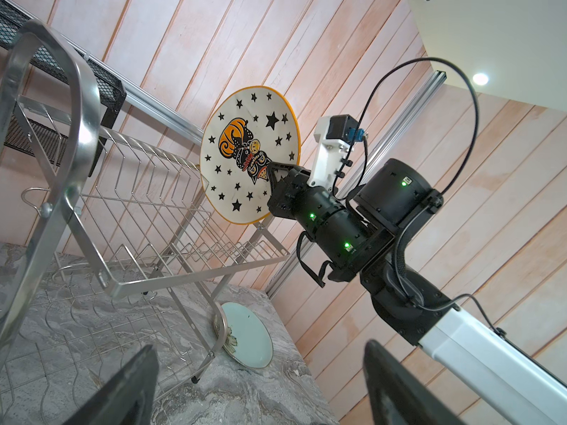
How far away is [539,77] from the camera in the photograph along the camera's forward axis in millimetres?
602

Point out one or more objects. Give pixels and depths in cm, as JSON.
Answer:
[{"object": "star plate", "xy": [247, 154], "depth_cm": 40.0}]

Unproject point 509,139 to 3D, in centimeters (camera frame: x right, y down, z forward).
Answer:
(58.5, -17.9, 68.4)

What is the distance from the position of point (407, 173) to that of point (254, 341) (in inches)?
23.60

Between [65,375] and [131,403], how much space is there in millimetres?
424

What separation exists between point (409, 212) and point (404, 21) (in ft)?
2.274

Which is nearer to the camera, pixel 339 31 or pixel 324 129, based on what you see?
pixel 324 129

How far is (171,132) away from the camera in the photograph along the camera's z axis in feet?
1.640

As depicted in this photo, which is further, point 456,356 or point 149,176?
point 149,176

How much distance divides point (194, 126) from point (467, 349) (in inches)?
20.33

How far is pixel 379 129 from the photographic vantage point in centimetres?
84.7

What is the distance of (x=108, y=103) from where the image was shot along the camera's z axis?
1.000 ft

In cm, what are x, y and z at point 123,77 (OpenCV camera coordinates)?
(-27.9, -22.0, 39.3)

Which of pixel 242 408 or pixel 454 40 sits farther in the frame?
pixel 454 40

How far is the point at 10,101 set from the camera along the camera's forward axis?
0.691 ft

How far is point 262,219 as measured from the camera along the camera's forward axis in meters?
0.412

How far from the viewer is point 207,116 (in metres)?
0.528

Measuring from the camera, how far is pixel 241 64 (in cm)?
51.4
